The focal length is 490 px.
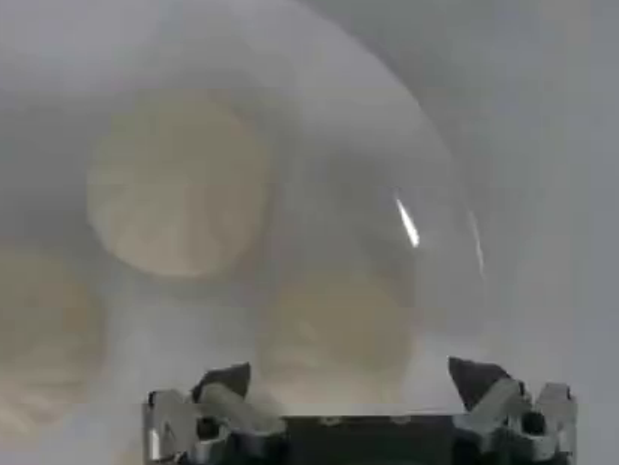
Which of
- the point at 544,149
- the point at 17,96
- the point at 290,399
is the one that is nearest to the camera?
the point at 17,96

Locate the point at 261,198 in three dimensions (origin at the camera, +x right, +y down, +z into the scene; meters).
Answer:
(-0.023, -0.016, 0.240)

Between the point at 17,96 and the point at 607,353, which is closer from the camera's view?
the point at 17,96

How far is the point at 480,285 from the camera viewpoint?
10.13 inches

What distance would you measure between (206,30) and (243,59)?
2.0cm

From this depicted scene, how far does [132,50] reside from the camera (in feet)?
0.718

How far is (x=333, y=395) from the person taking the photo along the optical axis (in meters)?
0.246

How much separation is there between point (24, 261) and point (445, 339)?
20.7cm

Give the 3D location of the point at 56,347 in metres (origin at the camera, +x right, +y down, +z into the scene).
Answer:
(-0.112, 0.051, 0.218)

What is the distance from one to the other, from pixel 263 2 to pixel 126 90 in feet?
0.237

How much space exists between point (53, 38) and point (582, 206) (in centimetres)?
29.5

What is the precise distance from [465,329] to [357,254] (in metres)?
0.073

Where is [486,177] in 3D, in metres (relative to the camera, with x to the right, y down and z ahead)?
(0.102, -0.031, 0.277)

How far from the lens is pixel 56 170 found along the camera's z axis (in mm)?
218

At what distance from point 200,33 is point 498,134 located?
170 millimetres

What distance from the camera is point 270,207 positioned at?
0.242 metres

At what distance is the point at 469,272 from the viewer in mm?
257

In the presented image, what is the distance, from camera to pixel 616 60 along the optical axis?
0.988 feet

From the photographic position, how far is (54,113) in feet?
0.707

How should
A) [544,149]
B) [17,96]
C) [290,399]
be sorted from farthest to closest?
[544,149] > [290,399] > [17,96]

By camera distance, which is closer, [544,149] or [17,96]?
[17,96]

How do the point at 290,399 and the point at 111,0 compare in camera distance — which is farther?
the point at 290,399

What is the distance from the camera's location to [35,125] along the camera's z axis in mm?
214
